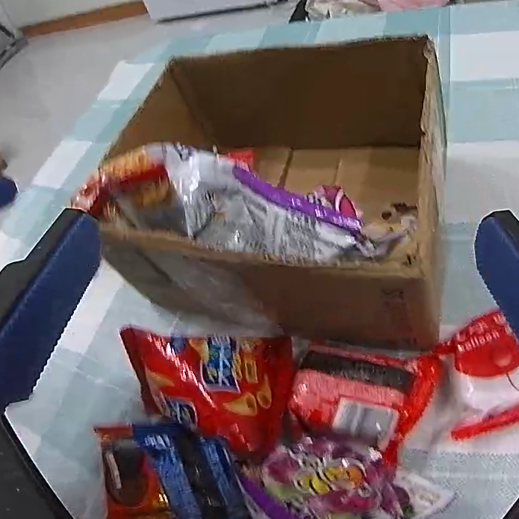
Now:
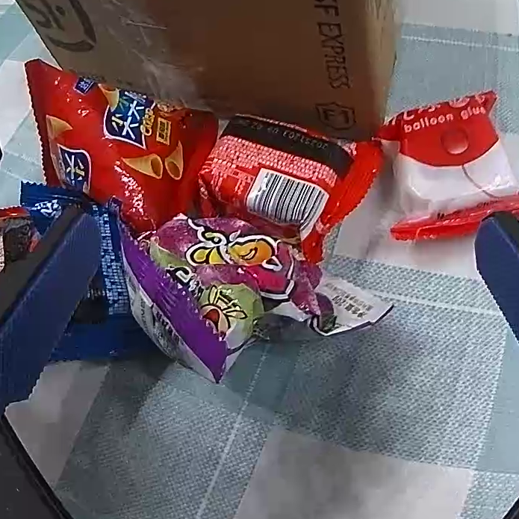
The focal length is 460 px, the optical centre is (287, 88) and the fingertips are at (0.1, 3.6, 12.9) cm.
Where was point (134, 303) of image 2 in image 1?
out of view
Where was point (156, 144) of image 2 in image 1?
[248, 385]
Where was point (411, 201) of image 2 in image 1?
[466, 407]
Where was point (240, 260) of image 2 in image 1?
[337, 482]
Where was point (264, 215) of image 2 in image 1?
[347, 433]
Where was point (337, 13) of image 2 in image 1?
[402, 298]
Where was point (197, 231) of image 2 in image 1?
[298, 460]
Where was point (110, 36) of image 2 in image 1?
[187, 285]
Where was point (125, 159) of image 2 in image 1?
[224, 404]
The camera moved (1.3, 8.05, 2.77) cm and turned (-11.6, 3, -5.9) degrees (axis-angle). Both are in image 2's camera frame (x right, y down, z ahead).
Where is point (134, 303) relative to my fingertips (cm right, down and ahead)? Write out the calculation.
Same point in image 1: out of view, so can't triangulate
Depth ≈ 13.4 cm
Right of the camera ≈ -5.1 cm
Down from the camera ≈ 7.1 cm
From the fingertips = (right, down, depth) - fingertips = (-5.1, 7.1, 13.4) - (0.1, 3.6, 12.9) = (-5.2, 3.5, 0.5) cm
Between the fingers? no
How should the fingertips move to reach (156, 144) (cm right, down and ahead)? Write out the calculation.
Same point in image 1: (248, 385)
Lens distortion: too large to triangulate
Depth ≈ 19.2 cm
Right of the camera ≈ -5.7 cm
Down from the camera ≈ 2.4 cm
From the fingertips = (right, down, depth) - fingertips = (-5.7, 2.4, 19.2) - (0.1, 3.6, 12.9) = (-5.8, -1.2, 6.3) cm
Between the fingers? no
